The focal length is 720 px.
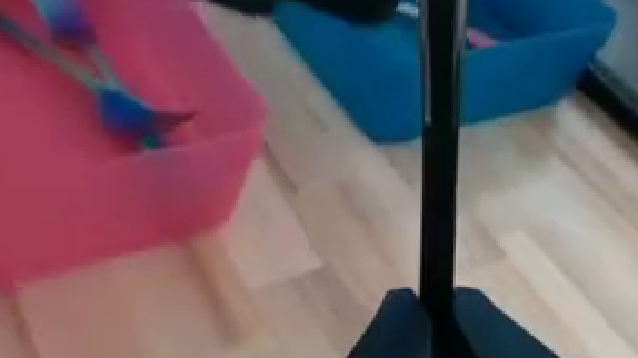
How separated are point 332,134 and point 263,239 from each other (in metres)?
0.093

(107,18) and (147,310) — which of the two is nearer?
(147,310)

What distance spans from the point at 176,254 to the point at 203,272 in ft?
0.053

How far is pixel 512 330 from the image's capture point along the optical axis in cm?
8.7

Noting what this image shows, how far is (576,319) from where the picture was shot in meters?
0.354

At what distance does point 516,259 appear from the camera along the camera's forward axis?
378 mm

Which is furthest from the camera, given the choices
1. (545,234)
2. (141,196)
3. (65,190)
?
(545,234)

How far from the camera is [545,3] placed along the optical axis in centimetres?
50.1

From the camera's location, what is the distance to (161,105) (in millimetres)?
417

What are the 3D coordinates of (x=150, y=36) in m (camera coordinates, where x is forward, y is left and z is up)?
(0.430, 0.098, 0.083)

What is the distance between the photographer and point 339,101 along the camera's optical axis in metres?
0.446

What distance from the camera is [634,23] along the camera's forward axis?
2.353 meters

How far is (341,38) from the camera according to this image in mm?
422

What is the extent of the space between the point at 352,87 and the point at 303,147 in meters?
0.047

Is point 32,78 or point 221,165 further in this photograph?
point 32,78

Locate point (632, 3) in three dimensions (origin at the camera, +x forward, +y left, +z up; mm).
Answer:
(2459, -1103, 618)

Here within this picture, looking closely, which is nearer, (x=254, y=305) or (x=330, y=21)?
(x=254, y=305)

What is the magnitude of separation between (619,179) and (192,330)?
0.282 meters

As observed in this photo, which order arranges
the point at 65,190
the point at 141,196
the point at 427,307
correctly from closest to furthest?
the point at 427,307
the point at 65,190
the point at 141,196

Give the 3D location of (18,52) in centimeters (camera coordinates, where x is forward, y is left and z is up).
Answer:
(43.5, 17.4, 7.4)

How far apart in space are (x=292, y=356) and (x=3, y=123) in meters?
0.201

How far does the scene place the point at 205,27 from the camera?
362mm

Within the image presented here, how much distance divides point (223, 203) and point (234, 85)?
0.184 feet
